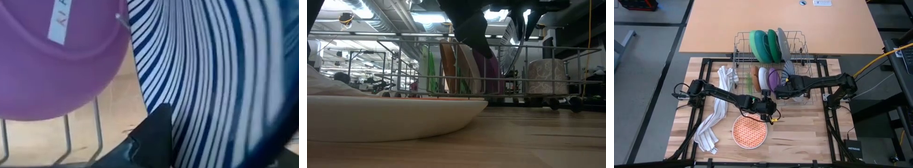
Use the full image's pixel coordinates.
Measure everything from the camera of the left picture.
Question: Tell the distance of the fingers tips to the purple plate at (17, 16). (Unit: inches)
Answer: The distance from the fingertips to the purple plate at (17, 16) is 4.2 in.

